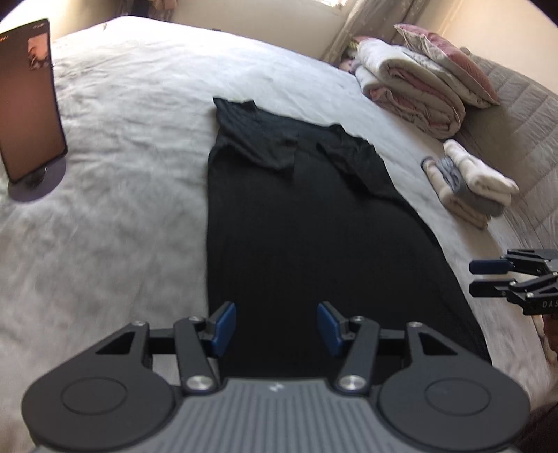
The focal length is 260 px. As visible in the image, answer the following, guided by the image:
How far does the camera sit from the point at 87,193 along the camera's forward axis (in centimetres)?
21.6

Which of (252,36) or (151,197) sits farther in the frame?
(252,36)

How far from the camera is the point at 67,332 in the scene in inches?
5.41

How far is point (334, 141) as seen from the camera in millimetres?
486

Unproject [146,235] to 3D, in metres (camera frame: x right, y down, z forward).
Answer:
(-0.116, -0.009, 0.215)

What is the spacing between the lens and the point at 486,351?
265 mm

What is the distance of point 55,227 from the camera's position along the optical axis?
0.591 feet

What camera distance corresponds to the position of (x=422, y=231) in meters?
0.39

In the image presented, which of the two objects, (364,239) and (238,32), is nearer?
(364,239)

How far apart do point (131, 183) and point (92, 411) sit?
0.839 ft

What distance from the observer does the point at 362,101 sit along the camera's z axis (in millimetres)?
873

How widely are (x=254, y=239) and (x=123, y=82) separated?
0.46 meters

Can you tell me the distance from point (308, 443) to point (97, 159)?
1.095 ft

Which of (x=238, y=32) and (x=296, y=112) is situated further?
(x=238, y=32)

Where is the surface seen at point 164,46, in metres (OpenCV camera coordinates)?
(-0.381, -0.686, 0.639)

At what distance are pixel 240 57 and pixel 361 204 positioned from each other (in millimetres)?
764

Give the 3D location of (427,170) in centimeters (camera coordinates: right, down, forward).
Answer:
(40.4, -19.9, 58.7)

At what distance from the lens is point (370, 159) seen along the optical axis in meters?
0.48

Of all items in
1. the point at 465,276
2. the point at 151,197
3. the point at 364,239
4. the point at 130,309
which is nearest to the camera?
the point at 130,309

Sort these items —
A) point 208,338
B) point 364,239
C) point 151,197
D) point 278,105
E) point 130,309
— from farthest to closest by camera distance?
1. point 278,105
2. point 364,239
3. point 151,197
4. point 130,309
5. point 208,338

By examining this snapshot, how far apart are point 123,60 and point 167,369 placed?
0.74 m

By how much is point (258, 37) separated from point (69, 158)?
2449 millimetres

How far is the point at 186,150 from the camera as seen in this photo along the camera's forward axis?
0.31 m
